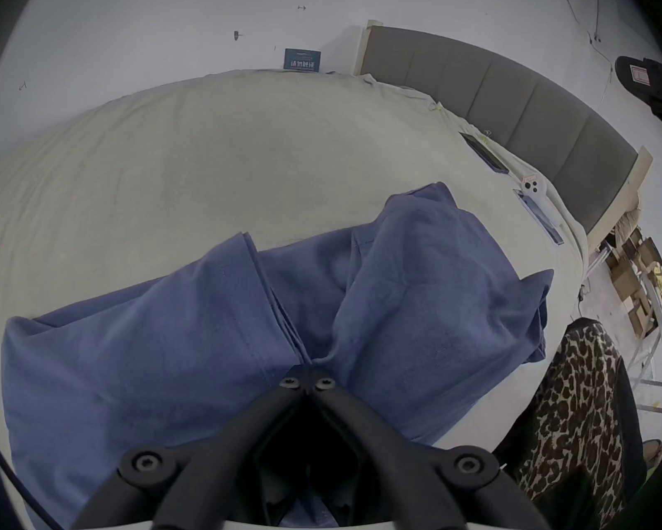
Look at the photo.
**Question:** What depth would a depth sensor at the camera report for the point at [157, 136], in mm? Roughly is fine.
**Answer:** ~243 millimeters

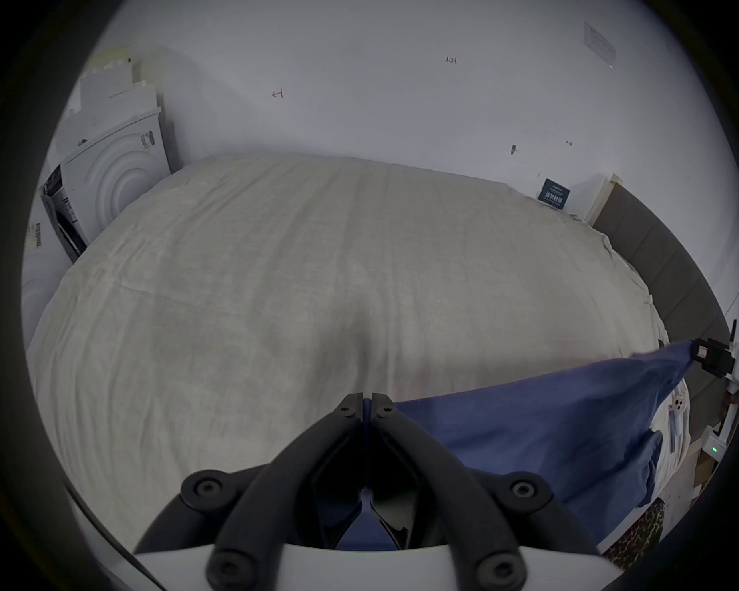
**Question:** What depth would a depth sensor at the camera report for the point at [375, 122], in mm? Roughly is fine.
**Answer:** ~705 millimeters

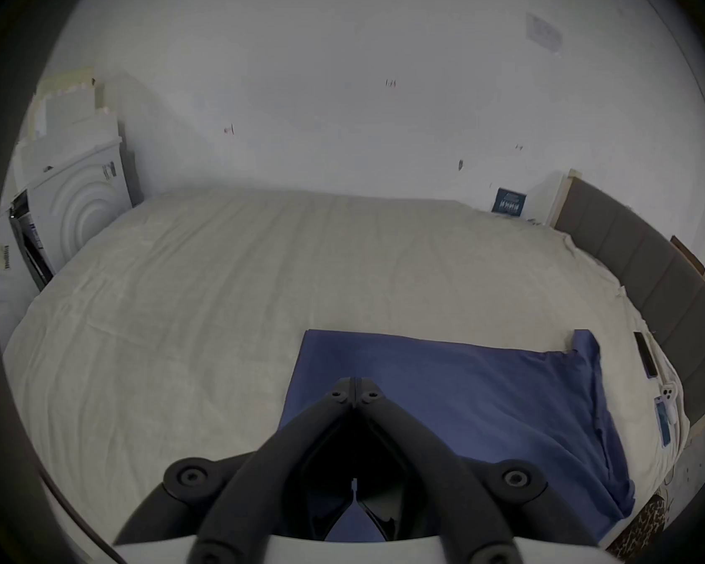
**Question:** What depth would a depth sensor at the camera report for the point at [399, 171], in mm? Roughly is fine.
**Answer:** ~886 millimeters

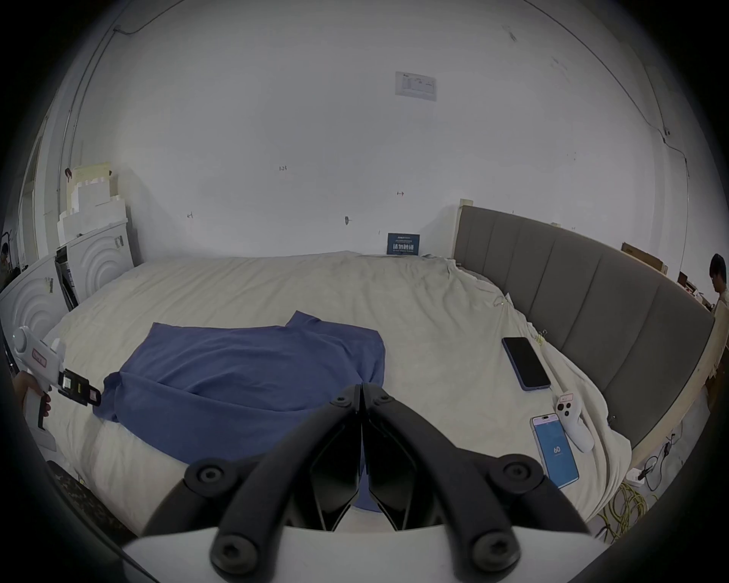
**Question:** What depth would a depth sensor at the camera report for the point at [324, 198], in mm? Roughly is fine.
**Answer:** ~1023 millimeters

